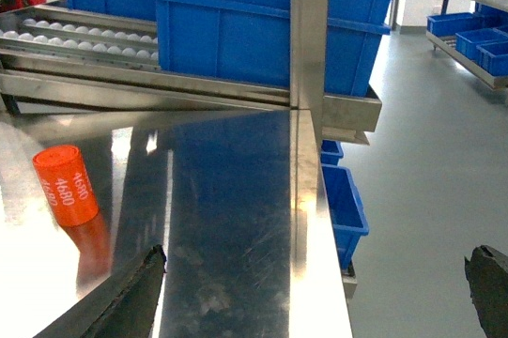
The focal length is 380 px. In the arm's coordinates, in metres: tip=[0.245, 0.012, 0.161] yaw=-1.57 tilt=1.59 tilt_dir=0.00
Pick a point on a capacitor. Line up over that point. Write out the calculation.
Capacitor: at (67, 185)
Spot straight below the gripper: below the image
Offset right in the image ≈ -0.242 m
Offset up in the image ≈ 0.265 m
Image right, in the arm's axes = (cos(yaw), sin(yaw)) = (cos(-1.57), sin(-1.57)) = (0.001, -1.000)
Image up, in the arm's axes = (-sin(yaw), cos(yaw)) = (1.000, 0.001)
Move = offset right * image right + offset up * image up = -0.242 * (0.001, -1.000) + 0.265 * (1.000, 0.001) = (0.265, 0.242) m
Goal = tip + move = (0.245, 0.012) + (0.265, 0.242) = (0.510, 0.254) m
Length of the move = sqrt(0.265^2 + 0.242^2) = 0.359 m
Lined up before moving (within 0.02 m)? 0.359 >= 0.02, so no
